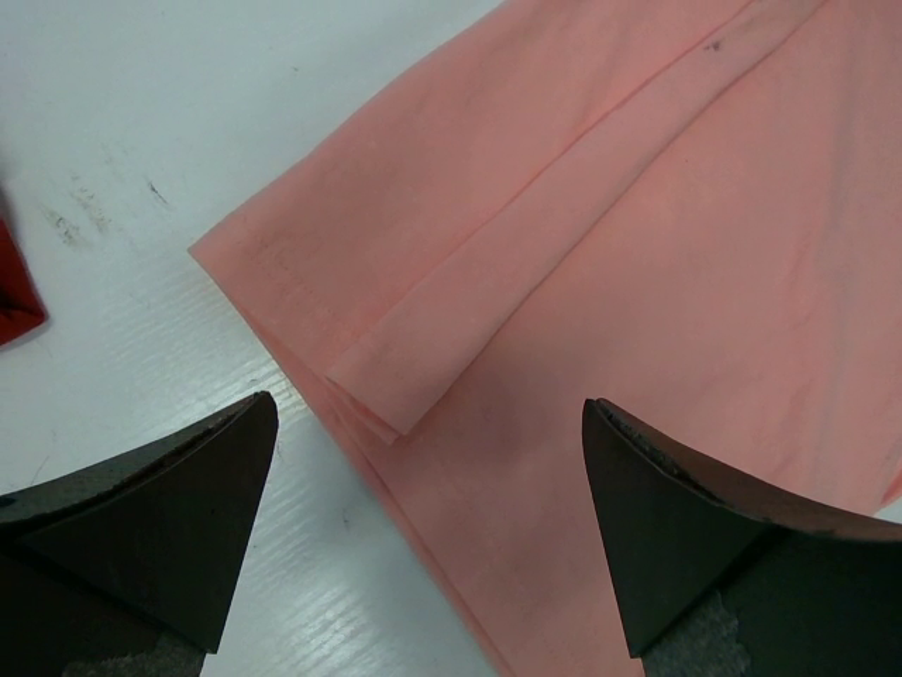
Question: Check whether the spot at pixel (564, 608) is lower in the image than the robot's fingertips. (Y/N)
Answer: Y.

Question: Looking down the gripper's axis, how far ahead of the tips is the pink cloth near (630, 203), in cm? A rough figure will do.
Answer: Close to 13 centimetres.

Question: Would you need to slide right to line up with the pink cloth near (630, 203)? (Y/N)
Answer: Y

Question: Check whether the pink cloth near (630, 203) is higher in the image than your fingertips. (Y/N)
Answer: Y.

